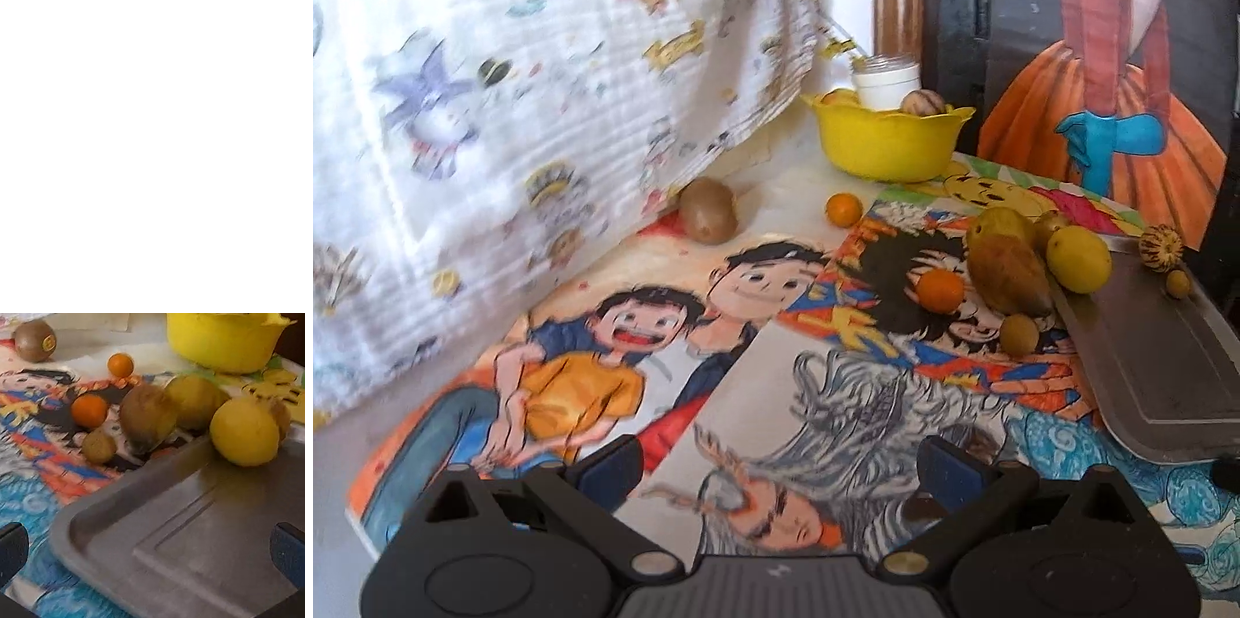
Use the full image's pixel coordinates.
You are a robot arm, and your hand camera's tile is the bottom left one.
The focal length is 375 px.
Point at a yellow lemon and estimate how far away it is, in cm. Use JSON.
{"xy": [244, 431], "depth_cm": 29.6}
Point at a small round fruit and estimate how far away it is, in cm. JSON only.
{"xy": [99, 446], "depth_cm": 28.7}
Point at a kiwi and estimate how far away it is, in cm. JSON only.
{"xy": [35, 341], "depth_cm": 46.9}
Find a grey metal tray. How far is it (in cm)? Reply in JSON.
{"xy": [195, 541], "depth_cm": 22.7}
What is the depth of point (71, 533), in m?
0.207
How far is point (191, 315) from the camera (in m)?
0.502
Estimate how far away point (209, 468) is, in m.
0.307
